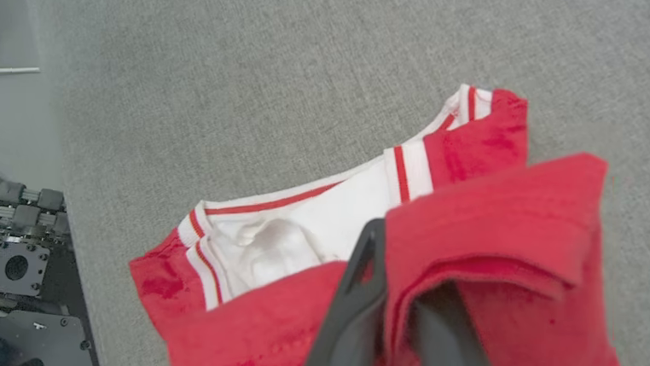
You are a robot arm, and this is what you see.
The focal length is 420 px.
- Can you see whether point <507, 33> or point <37, 363> is farther from the camera? Format: JSON
- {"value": "point <37, 363>"}
- Tell me if point <417, 59> is nearer to the camera than 10 cm. Format: JSON
- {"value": false}
- Need the farther of point <322, 171> and point <70, 338> from the camera. Format: JSON
- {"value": "point <70, 338>"}
- Please tell me the depth of point <476, 49> as seen from the camera. (Unit: centimetres) Format: JSON
- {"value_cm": 21.0}
